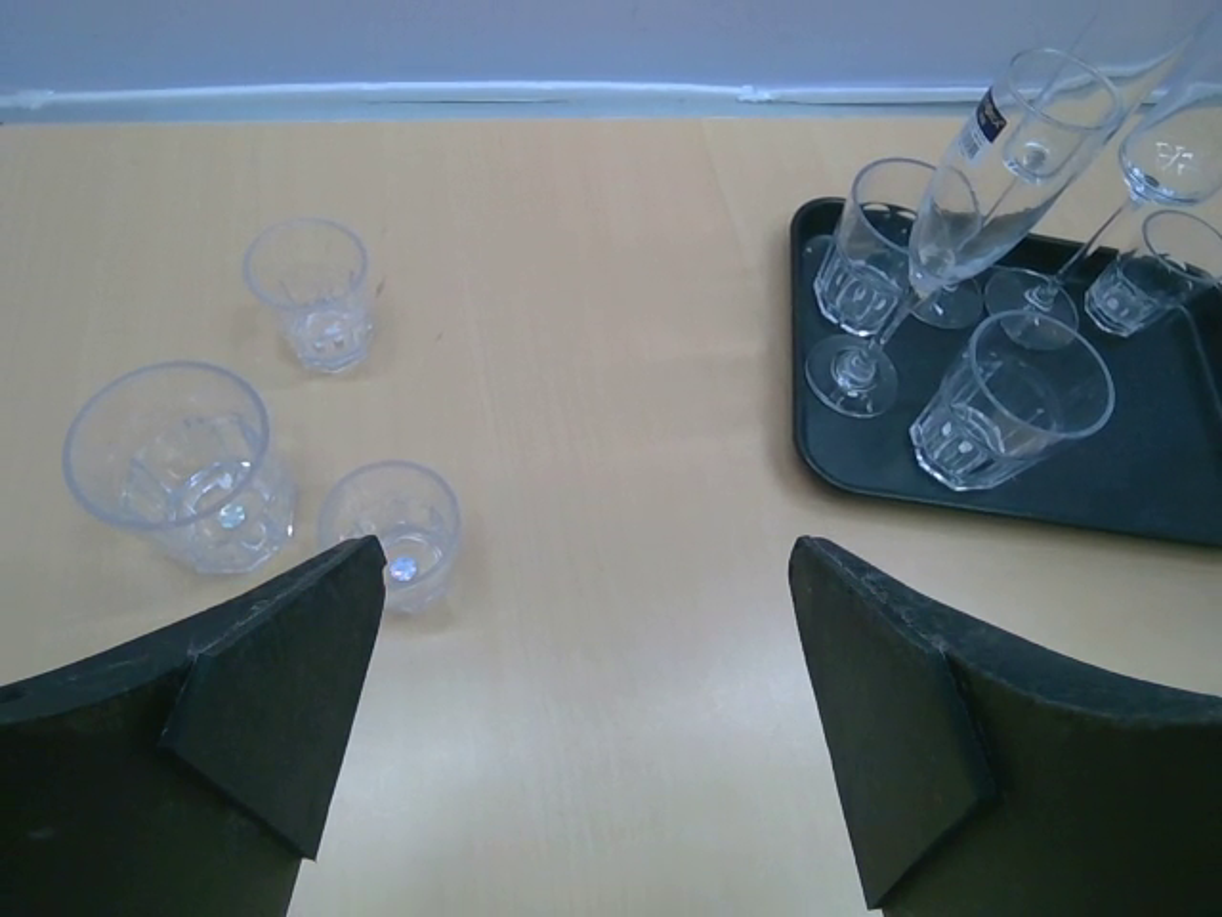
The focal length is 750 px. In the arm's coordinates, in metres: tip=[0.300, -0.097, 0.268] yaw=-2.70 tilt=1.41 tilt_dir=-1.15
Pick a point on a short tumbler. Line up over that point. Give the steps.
Short tumbler: at (172, 463)
Spot straight below the gripper: (541, 754)
Error right in the picture ≈ -0.206 m
Error up in the picture ≈ 0.143 m
Picture right, in the arm's axes = (cos(yaw), sin(yaw)) = (cos(-2.70), sin(-2.70)) = (-0.904, -0.427)
Picture up, in the arm's axes = (-sin(yaw), cos(yaw)) = (0.427, -0.904)
Move = error right × picture right + error up × picture up = -0.206 × (-0.904, -0.427) + 0.143 × (0.427, -0.904) = (0.247, -0.041) m
Goal = tip + move = (0.300, -0.097) + (0.247, -0.041) = (0.547, -0.138) m
Length of the move = √(0.247² + (-0.041)²) = 0.250 m
Lined up already (within 0.02 m)? 0.250 ≥ 0.02, so no
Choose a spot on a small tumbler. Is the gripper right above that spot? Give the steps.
Small tumbler: at (308, 266)
Spot straight below the gripper: (541, 754)
Error right in the picture ≈ -0.150 m
Error up in the picture ≈ 0.261 m
Picture right, in the arm's axes = (cos(yaw), sin(yaw)) = (cos(-2.70), sin(-2.70)) = (-0.904, -0.427)
Picture up, in the arm's axes = (-sin(yaw), cos(yaw)) = (0.427, -0.904)
Move = error right × picture right + error up × picture up = -0.150 × (-0.904, -0.427) + 0.261 × (0.427, -0.904) = (0.247, -0.172) m
Goal = tip + move = (0.300, -0.097) + (0.247, -0.172) = (0.547, -0.269) m
Length of the move = √(0.247² + (-0.172)²) = 0.301 m
Lined up (within 0.02 m)? 0.301 ≥ 0.02, so no
